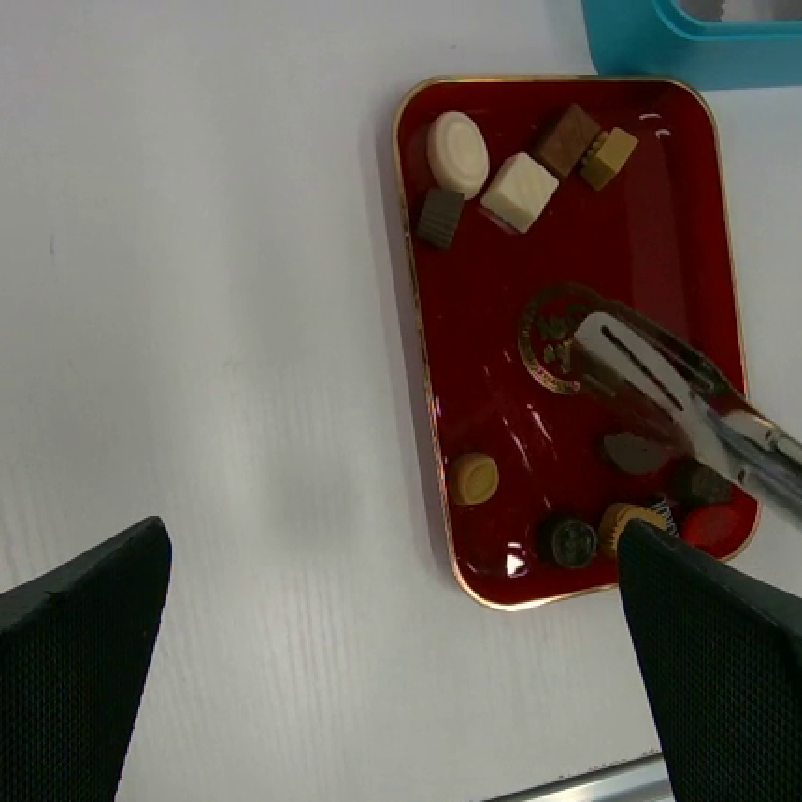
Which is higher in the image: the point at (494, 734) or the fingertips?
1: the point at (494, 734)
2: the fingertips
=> 2
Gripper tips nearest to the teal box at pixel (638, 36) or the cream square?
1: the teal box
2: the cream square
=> 2
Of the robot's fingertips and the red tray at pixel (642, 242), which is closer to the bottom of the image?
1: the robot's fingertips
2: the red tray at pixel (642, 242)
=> 1
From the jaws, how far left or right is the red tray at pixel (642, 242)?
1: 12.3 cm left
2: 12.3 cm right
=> 2
